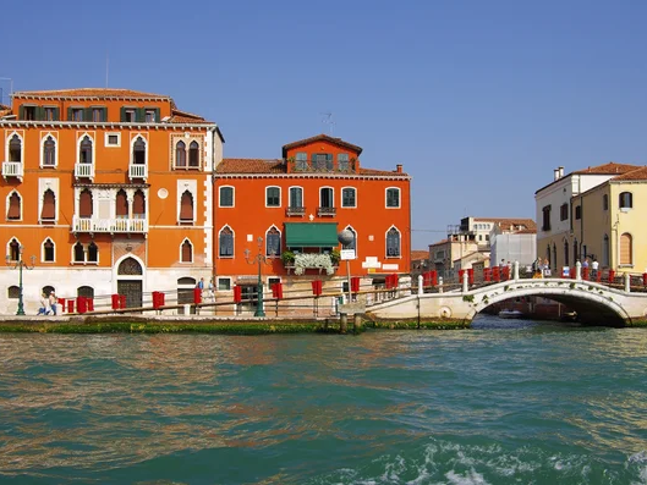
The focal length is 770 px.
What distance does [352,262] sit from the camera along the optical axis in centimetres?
3887

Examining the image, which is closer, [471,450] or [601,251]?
[471,450]

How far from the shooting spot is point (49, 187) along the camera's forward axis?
3711cm

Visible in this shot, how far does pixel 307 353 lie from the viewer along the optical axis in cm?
2228

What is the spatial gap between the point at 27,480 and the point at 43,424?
10.3 ft

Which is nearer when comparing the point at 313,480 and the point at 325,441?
the point at 313,480

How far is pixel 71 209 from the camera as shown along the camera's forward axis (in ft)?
122

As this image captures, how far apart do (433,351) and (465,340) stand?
4248mm

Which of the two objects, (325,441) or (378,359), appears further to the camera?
(378,359)

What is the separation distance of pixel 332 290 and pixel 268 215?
16.5ft

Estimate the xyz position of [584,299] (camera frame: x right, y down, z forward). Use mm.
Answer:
(11479, 2533, 33897)

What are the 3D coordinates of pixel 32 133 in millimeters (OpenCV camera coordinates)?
(-14255, -5331, 37256)

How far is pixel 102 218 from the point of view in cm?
3728

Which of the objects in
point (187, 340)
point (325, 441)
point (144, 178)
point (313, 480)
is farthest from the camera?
point (144, 178)

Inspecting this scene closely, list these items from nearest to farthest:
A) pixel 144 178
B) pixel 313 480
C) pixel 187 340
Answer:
pixel 313 480 → pixel 187 340 → pixel 144 178

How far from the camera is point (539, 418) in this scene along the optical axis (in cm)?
1332

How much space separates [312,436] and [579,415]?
500 centimetres

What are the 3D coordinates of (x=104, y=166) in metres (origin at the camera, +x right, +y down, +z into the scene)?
(-10.77, -3.73, 37.47)

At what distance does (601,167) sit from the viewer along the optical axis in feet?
145

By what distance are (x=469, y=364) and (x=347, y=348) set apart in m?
4.59

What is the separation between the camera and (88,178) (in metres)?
37.2

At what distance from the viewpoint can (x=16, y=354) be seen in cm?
2226

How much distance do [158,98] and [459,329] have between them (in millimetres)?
18689
